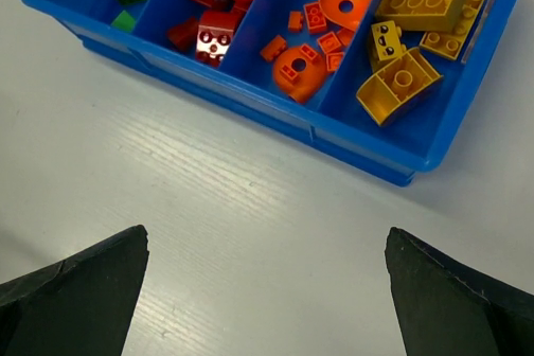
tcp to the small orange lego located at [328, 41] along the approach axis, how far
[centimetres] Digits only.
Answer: 24.8
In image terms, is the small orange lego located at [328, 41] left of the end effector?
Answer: no
